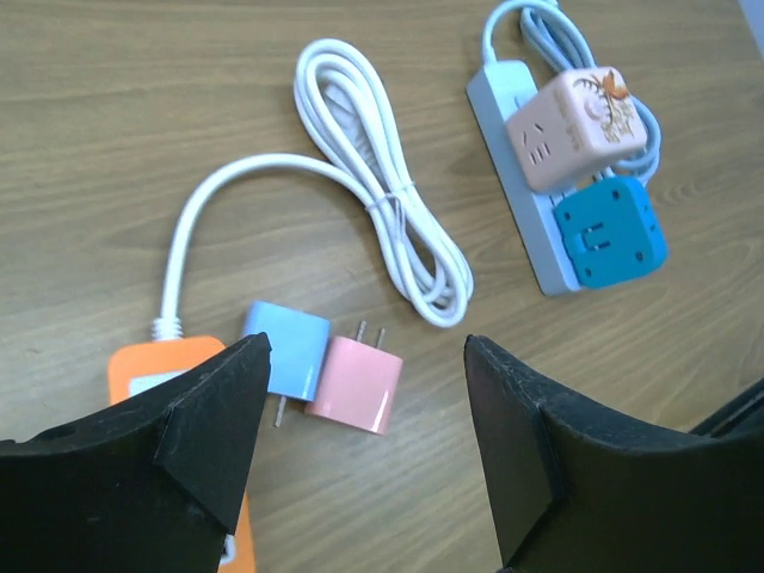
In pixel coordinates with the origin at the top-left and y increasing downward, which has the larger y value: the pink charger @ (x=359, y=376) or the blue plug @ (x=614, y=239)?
The pink charger
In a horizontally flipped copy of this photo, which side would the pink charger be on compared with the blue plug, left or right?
Right
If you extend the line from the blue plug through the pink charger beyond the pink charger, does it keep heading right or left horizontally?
Left
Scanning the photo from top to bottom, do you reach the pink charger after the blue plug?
Yes
